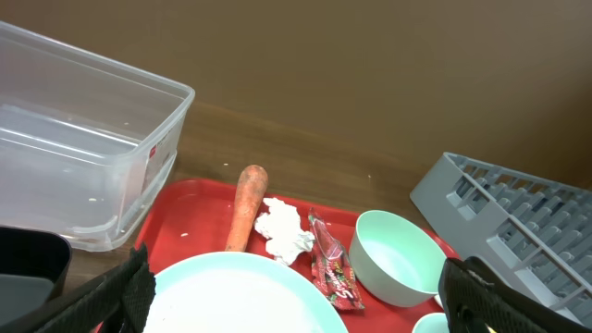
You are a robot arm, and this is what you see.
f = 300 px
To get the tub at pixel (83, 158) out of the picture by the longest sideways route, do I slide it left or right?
right
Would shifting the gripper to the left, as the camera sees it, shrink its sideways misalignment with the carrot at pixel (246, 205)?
yes
